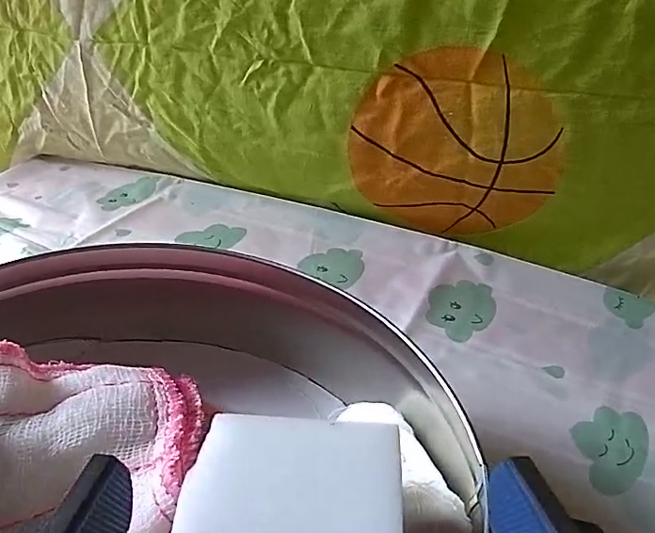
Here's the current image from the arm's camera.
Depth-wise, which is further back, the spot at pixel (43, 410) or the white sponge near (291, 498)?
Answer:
the spot at pixel (43, 410)
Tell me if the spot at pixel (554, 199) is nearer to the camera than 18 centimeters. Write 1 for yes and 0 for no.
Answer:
0
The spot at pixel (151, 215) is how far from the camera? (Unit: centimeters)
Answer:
45.2 centimeters
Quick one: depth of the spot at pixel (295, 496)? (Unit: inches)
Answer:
5.4 inches
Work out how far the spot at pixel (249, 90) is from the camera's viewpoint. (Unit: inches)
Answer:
15.9 inches
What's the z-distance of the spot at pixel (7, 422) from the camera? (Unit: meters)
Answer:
0.183 meters
